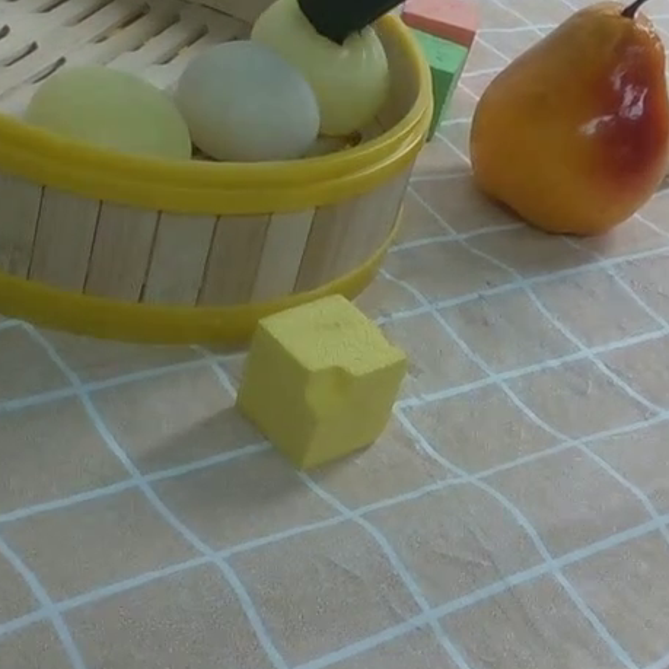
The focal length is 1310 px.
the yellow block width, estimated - 5.3 centimetres
